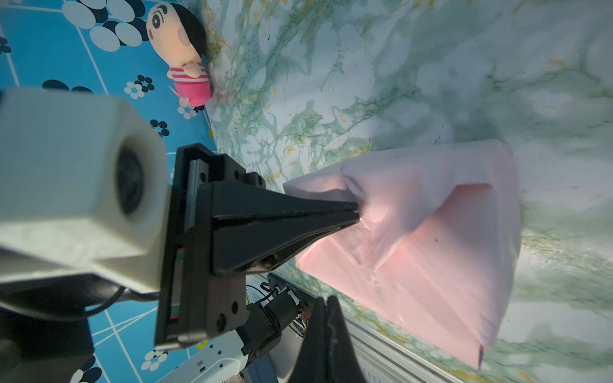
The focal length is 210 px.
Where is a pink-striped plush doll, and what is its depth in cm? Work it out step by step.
Location: (175, 29)
Endpoints: (165, 61), (205, 42)
Apparent size = sqrt((205 - 165)^2 + (61 - 42)^2) = 44 px
Physical size ≈ 8.7 cm
Depth = focal length * physical size / apparent size = 210 * 8.7 / 44 = 41.5 cm
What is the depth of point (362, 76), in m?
0.25
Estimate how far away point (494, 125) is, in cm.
18.1
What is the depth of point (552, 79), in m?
0.15
